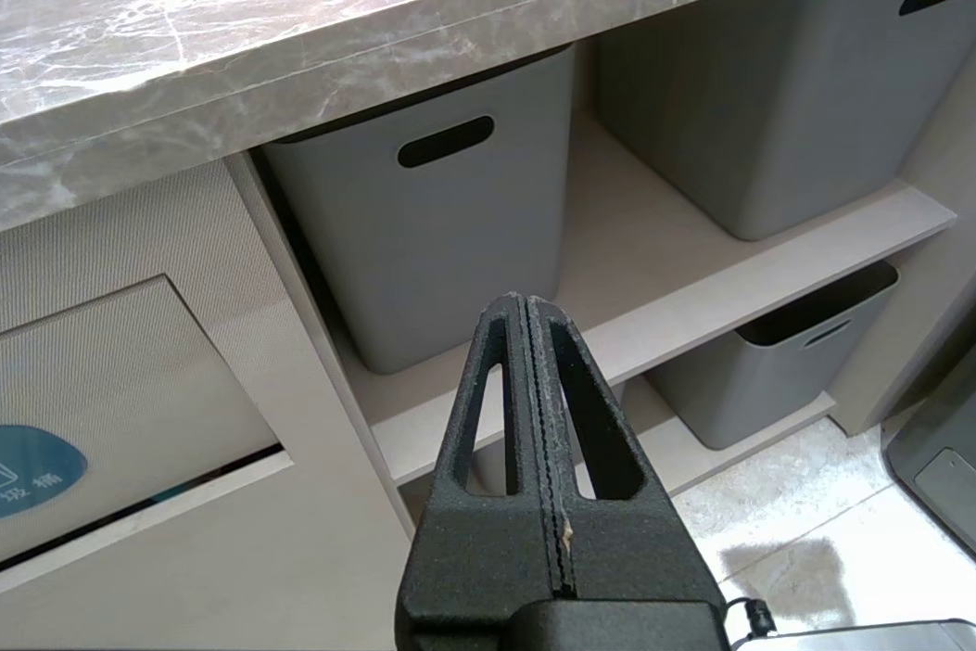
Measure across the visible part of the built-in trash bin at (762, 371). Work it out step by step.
Physical size ≈ 32.6 cm
Edge pixels: (677, 414), (877, 314)
Size in pixels = sqrt((877 - 677)^2 + (414 - 314)^2) = 224 px
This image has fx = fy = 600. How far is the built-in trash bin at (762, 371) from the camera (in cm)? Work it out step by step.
Depth = focal length * physical size / size in pixels = 600 * 32.6 / 224 = 87.3 cm
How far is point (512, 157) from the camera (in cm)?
50.6
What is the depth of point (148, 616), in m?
0.53
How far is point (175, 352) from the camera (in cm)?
35.9
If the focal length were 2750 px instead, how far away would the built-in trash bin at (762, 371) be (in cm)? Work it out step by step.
Depth = focal length * physical size / size in pixels = 2750 * 32.6 / 224 = 400.2 cm
